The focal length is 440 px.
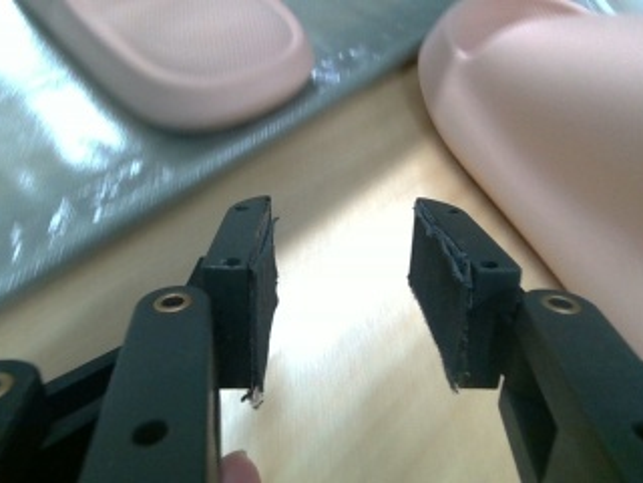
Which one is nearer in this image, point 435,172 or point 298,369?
point 298,369

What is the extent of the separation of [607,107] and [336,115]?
111 mm

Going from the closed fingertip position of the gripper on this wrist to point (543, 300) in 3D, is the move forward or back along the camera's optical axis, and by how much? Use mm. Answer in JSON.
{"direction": "back", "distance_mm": 32}

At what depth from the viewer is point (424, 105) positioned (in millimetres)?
216

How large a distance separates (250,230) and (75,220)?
10.3 cm

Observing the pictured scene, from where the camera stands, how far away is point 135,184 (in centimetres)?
17.1

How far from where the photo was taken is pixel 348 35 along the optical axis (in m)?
0.237

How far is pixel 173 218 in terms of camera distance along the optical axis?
16.9 cm

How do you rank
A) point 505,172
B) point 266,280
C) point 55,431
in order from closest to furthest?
1. point 55,431
2. point 266,280
3. point 505,172

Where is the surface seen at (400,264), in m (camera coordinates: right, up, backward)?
(0.030, -0.009, -0.166)

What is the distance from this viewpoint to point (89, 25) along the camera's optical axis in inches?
7.12

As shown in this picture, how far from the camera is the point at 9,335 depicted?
140 mm

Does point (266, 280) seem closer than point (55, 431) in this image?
No

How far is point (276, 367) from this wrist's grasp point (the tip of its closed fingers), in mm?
60

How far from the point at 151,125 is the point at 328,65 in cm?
9.2

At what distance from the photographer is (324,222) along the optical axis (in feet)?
0.570

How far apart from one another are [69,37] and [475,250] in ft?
0.662

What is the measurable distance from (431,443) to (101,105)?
7.50 inches

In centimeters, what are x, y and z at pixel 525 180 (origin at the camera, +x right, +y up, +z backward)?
(7.6, 2.3, -16.3)

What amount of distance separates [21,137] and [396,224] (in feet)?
0.528

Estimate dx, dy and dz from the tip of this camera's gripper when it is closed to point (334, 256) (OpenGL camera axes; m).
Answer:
(0.002, -0.010, -0.058)

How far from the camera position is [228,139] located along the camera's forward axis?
0.186 m

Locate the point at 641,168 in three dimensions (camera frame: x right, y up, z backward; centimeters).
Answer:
(9.2, 2.1, -12.5)

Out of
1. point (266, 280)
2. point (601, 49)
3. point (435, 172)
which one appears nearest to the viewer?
point (266, 280)

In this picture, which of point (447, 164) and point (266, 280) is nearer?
point (266, 280)

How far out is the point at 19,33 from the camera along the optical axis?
0.710ft

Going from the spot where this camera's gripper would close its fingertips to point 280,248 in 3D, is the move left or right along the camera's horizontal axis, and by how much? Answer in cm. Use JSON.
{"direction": "left", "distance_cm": 1.9}
